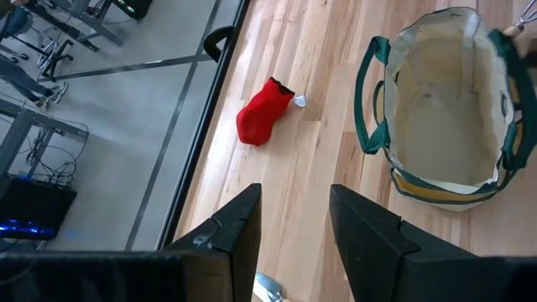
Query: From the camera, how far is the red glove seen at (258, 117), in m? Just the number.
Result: 0.506
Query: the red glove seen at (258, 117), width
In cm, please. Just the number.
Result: 6.0
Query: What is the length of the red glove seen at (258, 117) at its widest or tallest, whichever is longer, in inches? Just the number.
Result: 5.2
